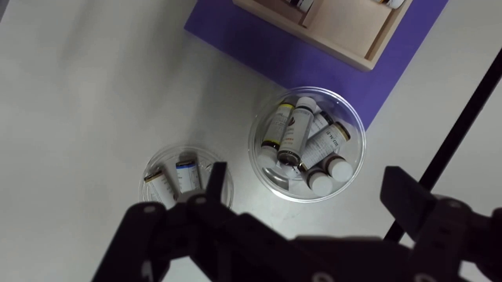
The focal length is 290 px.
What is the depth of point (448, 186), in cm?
36.2
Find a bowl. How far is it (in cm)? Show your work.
Pixel: (290, 188)
Edges: (249, 135), (364, 154)
Size in pixels = √((364 − 249)² + (154 − 135)²) = 117 px
Real size ≈ 13.3 cm
Distance from the camera = focal length × real size / size in pixels = 290 × 13.3 / 117 = 33.0 cm
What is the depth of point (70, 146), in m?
0.377
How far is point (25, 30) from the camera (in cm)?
36.6
